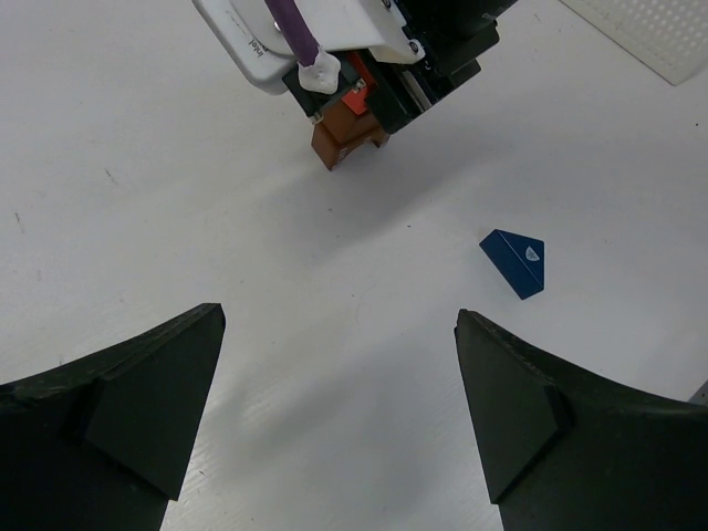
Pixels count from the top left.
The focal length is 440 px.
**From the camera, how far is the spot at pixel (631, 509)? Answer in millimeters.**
60mm

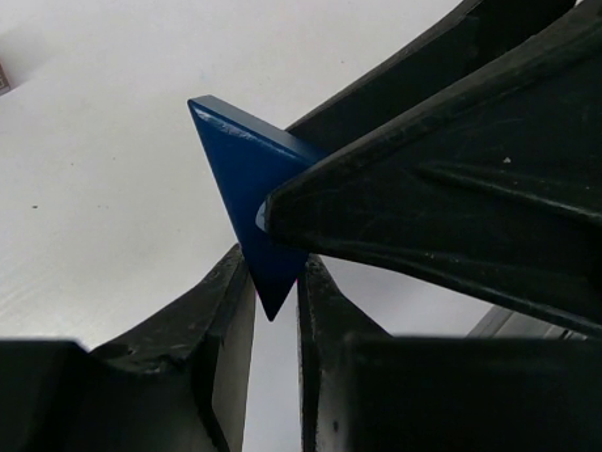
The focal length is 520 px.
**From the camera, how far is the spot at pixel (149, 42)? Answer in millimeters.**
346mm

